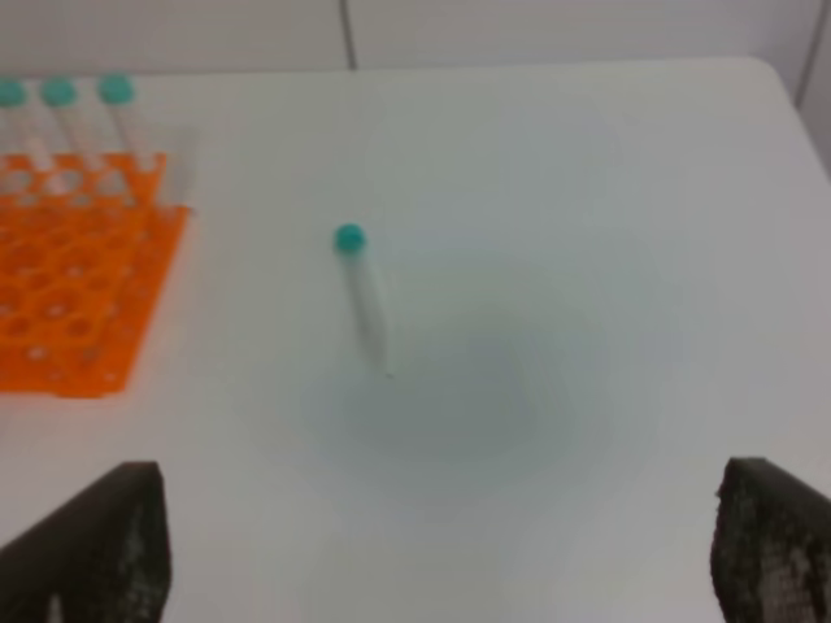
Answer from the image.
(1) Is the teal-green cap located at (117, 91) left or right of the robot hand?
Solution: left
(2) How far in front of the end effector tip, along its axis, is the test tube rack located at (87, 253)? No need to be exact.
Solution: 36 centimetres
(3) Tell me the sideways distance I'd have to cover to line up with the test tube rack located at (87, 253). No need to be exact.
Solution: left 19 centimetres
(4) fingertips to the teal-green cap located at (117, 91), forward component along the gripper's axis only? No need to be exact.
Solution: 41 centimetres
